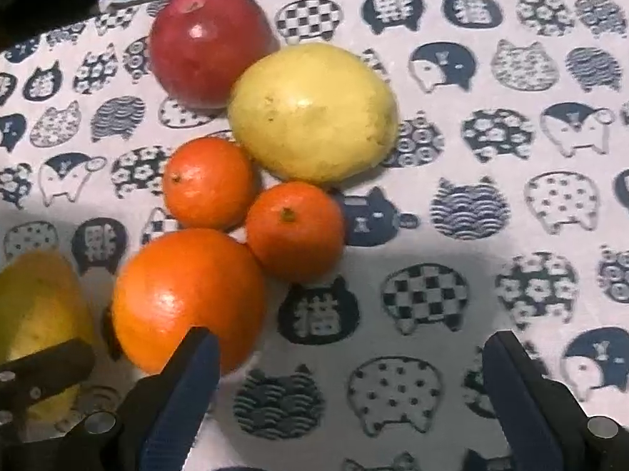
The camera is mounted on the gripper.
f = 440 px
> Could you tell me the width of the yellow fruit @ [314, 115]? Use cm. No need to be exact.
approximately 7 cm
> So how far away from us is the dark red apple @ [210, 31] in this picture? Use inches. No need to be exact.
approximately 8 in
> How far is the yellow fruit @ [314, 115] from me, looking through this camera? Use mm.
approximately 180 mm
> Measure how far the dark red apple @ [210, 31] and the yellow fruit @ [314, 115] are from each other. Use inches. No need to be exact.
approximately 3 in
